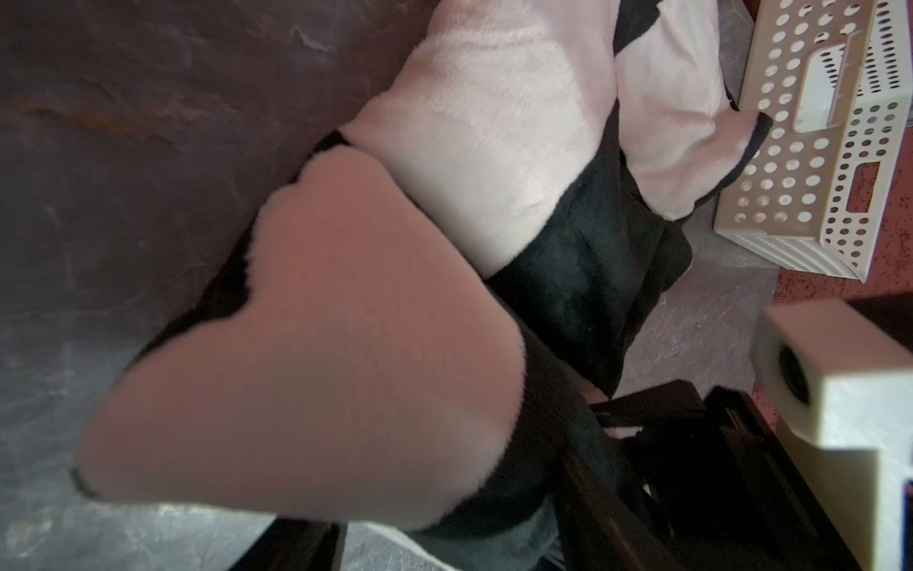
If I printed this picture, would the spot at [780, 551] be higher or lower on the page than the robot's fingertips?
Lower
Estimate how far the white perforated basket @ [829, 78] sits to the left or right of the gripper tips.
Right by 33.0 centimetres
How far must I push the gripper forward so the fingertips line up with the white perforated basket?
Approximately 26.3 centimetres
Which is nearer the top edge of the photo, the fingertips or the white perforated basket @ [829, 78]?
The white perforated basket @ [829, 78]
